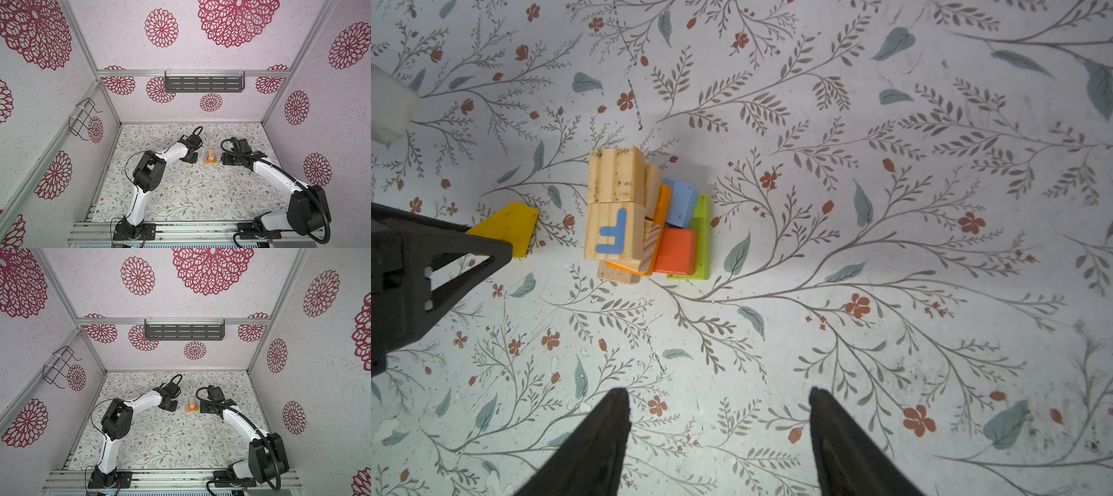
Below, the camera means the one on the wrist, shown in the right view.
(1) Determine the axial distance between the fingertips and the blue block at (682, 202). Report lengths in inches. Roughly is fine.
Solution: Approximately 5in.
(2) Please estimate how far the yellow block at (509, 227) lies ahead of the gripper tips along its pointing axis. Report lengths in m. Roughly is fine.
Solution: 0.16m forward.
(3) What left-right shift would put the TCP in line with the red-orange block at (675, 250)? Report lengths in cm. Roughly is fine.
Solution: Maybe 3cm left.
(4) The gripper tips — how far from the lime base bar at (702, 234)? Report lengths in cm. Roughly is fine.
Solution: 13cm away.
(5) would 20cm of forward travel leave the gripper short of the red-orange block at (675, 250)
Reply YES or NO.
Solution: NO.
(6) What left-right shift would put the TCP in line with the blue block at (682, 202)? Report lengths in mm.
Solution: My estimate is 24mm left.
